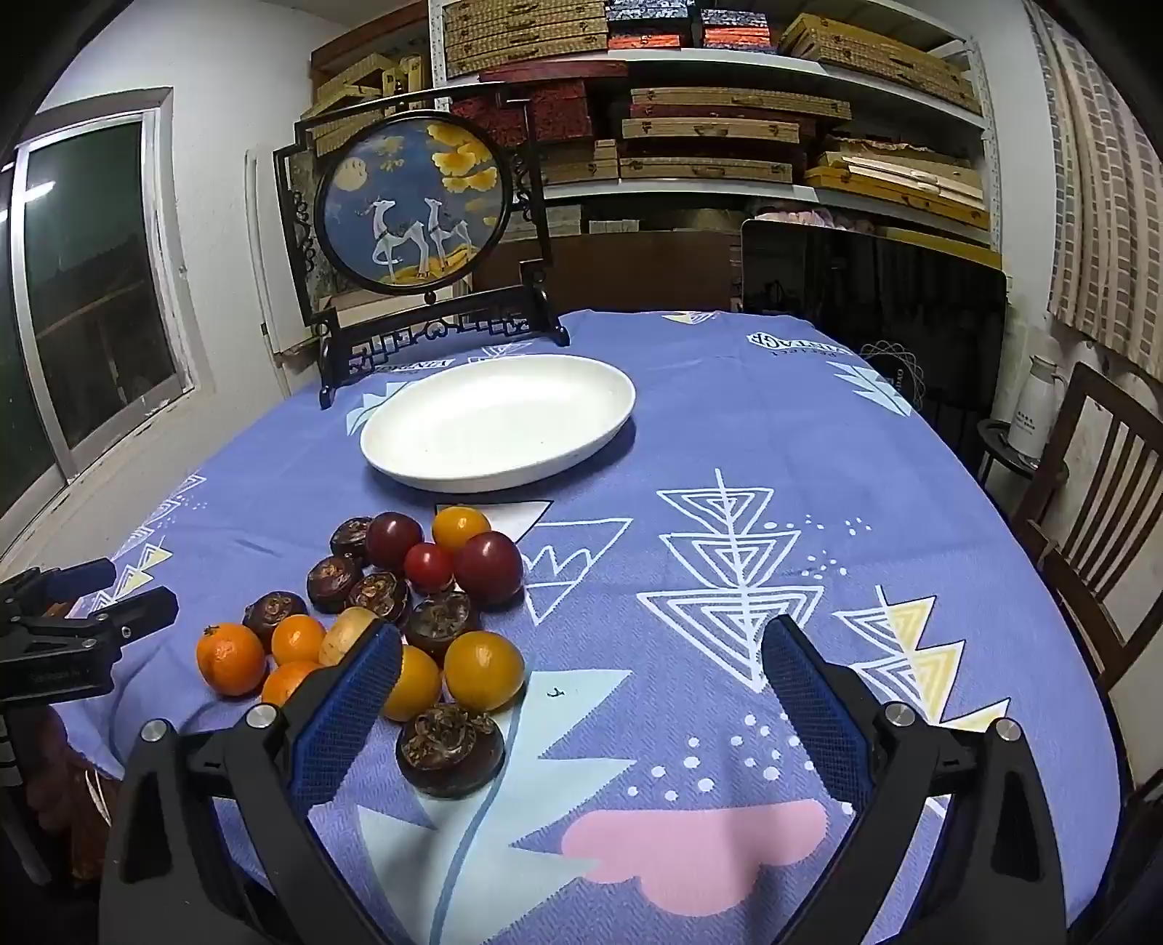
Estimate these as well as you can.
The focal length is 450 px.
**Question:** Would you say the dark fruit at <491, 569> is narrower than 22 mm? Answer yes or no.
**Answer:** no

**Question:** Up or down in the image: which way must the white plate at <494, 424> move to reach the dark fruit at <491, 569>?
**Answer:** down

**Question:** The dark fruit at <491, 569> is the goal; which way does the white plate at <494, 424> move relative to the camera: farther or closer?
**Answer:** closer

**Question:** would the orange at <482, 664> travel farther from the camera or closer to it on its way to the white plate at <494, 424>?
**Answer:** farther

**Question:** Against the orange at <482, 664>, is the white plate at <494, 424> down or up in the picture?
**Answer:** up

